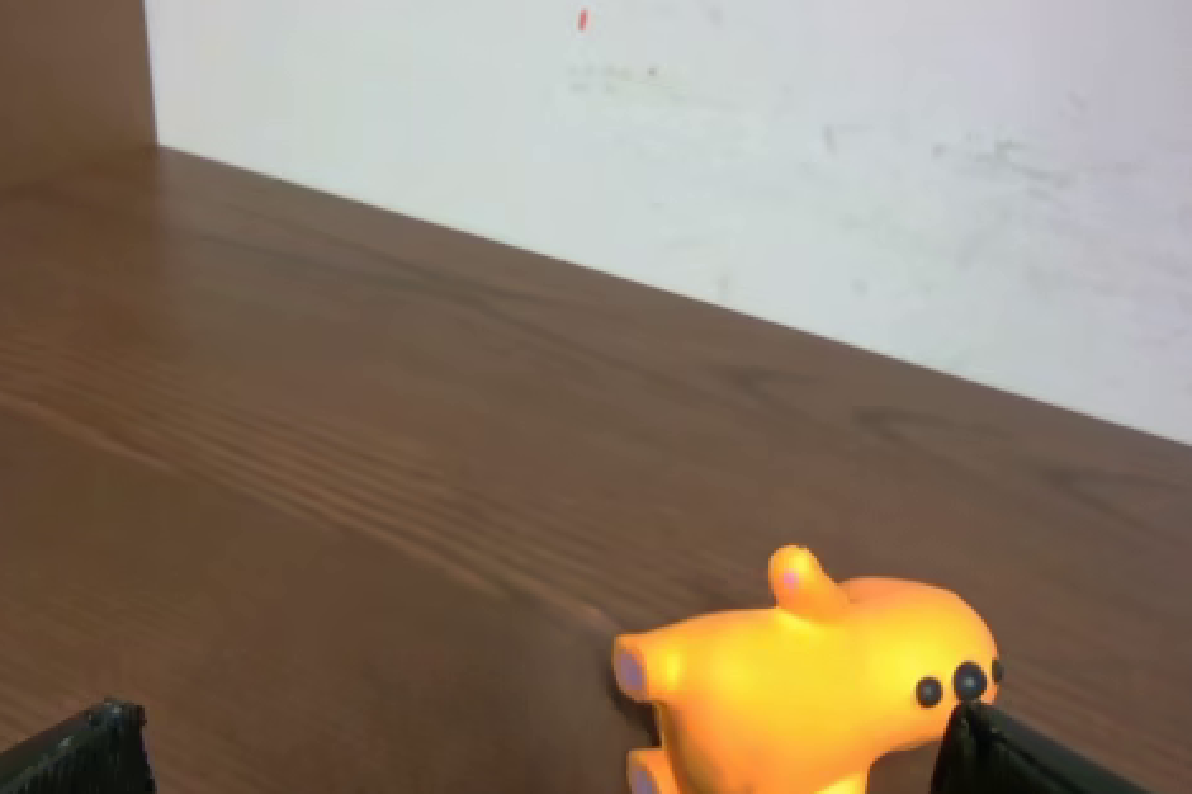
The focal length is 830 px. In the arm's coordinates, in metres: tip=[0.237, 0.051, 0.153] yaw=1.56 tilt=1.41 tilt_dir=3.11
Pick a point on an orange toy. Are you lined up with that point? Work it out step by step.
Orange toy: pixel (805, 686)
Going straight down, the gripper lands: below the image
Gap right in the image: about 0.100 m
Gap up in the image: about 0.103 m
Image right, in the arm's axes = (cos(yaw), sin(yaw)) = (cos(1.56), sin(1.56)) = (0.011, 1.000)
Image up, in the arm's axes = (-sin(yaw), cos(yaw)) = (-1.000, 0.011)
Move = gap right * image right + gap up * image up = 0.100 * (0.011, 1.000) + 0.103 * (-1.000, 0.011) = (-0.102, 0.101) m
Goal = tip + move = (0.237, 0.051) + (-0.102, 0.101) = (0.135, 0.152) m
Distance to move = sqrt((-0.102)^2 + 0.101^2) = 0.144 m
Lined up (within 0.02 m)? 0.144 >= 0.02, so no
